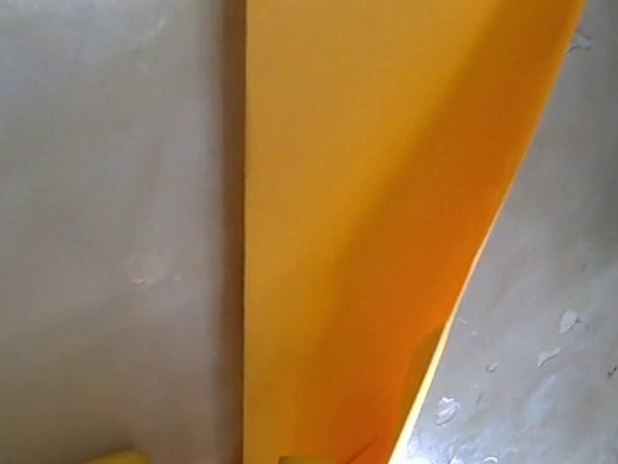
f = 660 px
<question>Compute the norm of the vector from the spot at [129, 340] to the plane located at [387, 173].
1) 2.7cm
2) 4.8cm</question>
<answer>2</answer>
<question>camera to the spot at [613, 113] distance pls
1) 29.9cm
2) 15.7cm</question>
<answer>2</answer>
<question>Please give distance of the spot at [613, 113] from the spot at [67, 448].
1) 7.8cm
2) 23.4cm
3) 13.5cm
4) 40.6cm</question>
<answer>3</answer>
